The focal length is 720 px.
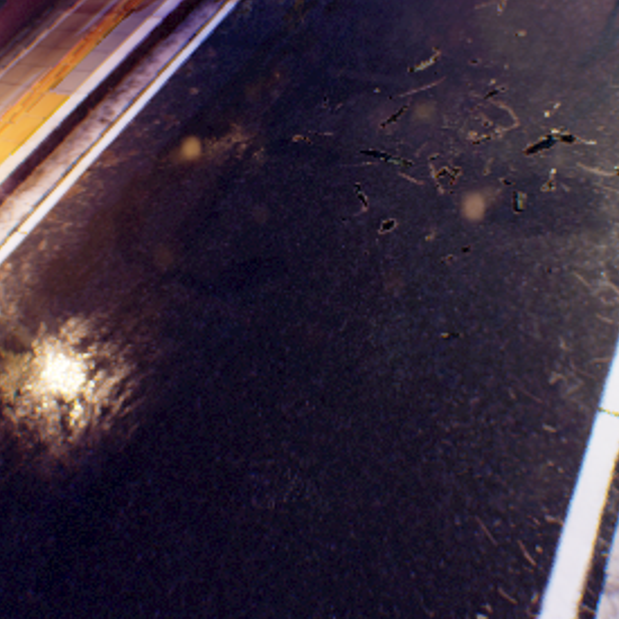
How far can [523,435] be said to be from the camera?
4.14m

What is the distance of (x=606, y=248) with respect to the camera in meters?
4.62

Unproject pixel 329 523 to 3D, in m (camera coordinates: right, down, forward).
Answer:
(0.11, 1.11, 4.22)

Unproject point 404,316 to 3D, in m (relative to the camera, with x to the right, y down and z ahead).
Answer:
(0.62, 0.00, 4.82)

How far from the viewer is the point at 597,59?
562cm

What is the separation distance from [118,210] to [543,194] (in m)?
3.64

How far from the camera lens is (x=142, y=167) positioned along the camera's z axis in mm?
6664

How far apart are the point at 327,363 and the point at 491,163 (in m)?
1.99

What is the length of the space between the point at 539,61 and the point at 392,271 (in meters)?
2.40

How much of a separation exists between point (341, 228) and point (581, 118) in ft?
6.65

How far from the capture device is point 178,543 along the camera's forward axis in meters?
4.44

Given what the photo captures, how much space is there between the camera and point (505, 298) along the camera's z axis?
4.65m

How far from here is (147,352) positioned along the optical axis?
5.33 m

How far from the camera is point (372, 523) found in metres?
4.15

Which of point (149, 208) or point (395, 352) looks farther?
point (149, 208)

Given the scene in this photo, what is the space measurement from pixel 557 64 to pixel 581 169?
127cm

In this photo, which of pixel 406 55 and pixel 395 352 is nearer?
pixel 395 352

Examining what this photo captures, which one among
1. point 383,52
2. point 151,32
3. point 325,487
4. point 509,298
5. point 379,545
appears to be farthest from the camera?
point 151,32

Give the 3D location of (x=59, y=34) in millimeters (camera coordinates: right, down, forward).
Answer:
(-3110, -3431, 8470)

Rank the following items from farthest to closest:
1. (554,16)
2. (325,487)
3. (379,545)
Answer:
(554,16) → (325,487) → (379,545)

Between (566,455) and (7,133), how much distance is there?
622 centimetres

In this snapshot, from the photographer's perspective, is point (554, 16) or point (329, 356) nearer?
point (329, 356)

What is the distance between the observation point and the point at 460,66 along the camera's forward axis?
6.10 meters
